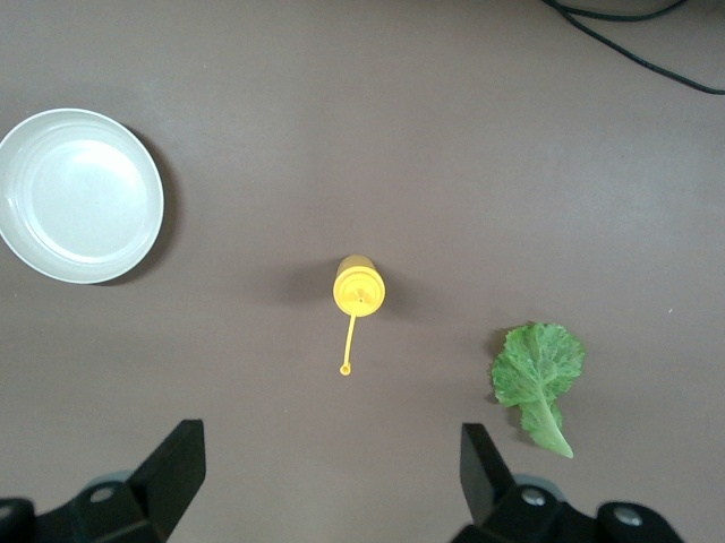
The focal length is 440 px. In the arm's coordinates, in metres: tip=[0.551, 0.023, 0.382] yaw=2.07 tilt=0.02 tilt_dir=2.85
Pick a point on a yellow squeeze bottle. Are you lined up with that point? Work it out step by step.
Yellow squeeze bottle: pixel (358, 291)
Where the gripper would land: (347, 312)
Error right in the image ≈ 0.011 m
Error up in the image ≈ 0.019 m
Image right, in the arm's axes = (cos(yaw), sin(yaw)) = (cos(2.07), sin(2.07)) = (-0.479, 0.878)
Image up, in the arm's axes = (-sin(yaw), cos(yaw)) = (-0.878, -0.479)
Move = error right × image right + error up × image up = 0.011 × (-0.479, 0.878) + 0.019 × (-0.878, -0.479) = (-0.022, 0.001) m
Target = tip + move = (0.551, 0.023) + (-0.022, 0.001) = (0.529, 0.024) m
Distance to move = √((-0.022)² + 0.001²) = 0.022 m
Lined up (within 0.02 m)? 0.022 ≥ 0.02, so no
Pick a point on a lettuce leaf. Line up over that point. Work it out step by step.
Lettuce leaf: pixel (537, 367)
Where the gripper would land: (347, 312)
Error right in the image ≈ 0.234 m
Error up in the image ≈ -0.098 m
Image right, in the arm's axes = (cos(yaw), sin(yaw)) = (cos(2.07), sin(2.07)) = (-0.479, 0.878)
Image up, in the arm's axes = (-sin(yaw), cos(yaw)) = (-0.878, -0.479)
Move = error right × image right + error up × image up = 0.234 × (-0.479, 0.878) + (-0.098) × (-0.878, -0.479) = (-0.026, 0.252) m
Target = tip + move = (0.551, 0.023) + (-0.026, 0.252) = (0.525, 0.275) m
Distance to move = √((-0.026)² + 0.252²) = 0.253 m
Lined up before moving (within 0.02 m)? 0.253 ≥ 0.02, so no
